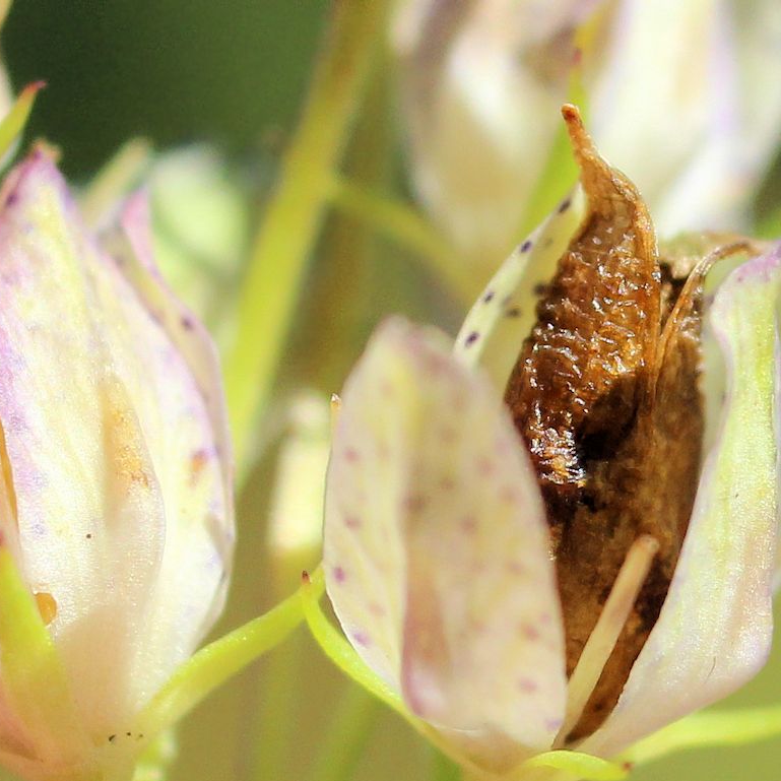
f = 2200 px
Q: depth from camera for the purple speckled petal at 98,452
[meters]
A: Roughly 0.040 metres.
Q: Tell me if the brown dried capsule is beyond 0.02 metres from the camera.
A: Yes.
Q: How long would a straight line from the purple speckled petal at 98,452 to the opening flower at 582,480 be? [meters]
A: Roughly 0.009 metres.
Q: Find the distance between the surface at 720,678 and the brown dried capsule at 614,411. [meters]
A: Roughly 0.005 metres.
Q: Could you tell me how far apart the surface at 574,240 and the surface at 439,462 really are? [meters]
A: Roughly 0.006 metres.
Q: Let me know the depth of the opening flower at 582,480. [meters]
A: Roughly 0.040 metres.
